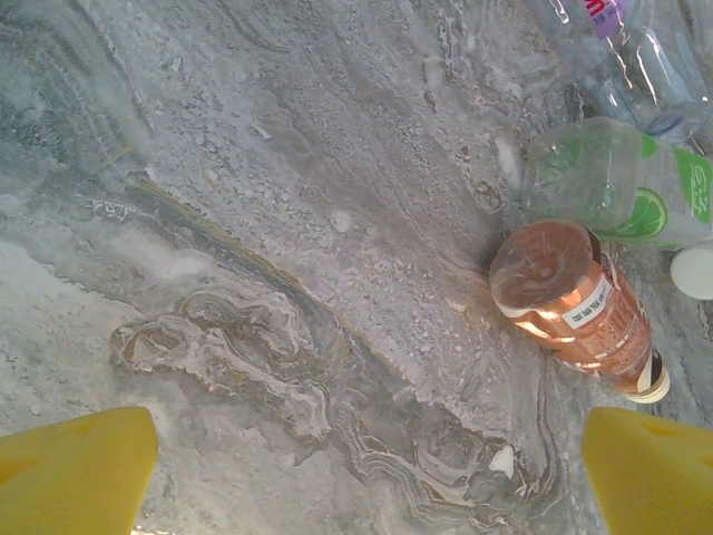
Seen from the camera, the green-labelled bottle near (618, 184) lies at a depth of 215 millimetres.
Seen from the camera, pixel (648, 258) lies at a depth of 324 millimetres.
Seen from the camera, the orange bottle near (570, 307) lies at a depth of 198 millimetres.
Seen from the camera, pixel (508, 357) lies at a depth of 263 millimetres.
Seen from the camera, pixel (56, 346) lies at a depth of 159 millimetres.
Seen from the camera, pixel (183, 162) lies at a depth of 177 millimetres.
